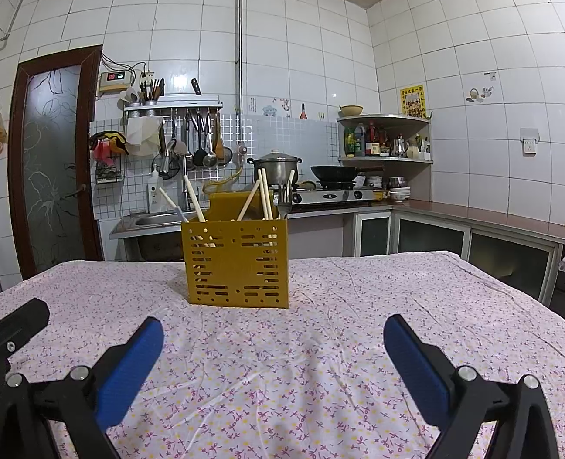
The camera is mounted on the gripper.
point (320, 227) camera depth: 1.4 metres.
Euclidean point (453, 244)–point (265, 145): 1.3 metres.
point (265, 145) observed depth: 1.7 metres.
closest to lens, point (357, 357) or point (313, 327): Point (357, 357).
point (114, 324) depth from viewpoint: 0.3 metres.
point (81, 202) depth value: 1.2 metres.
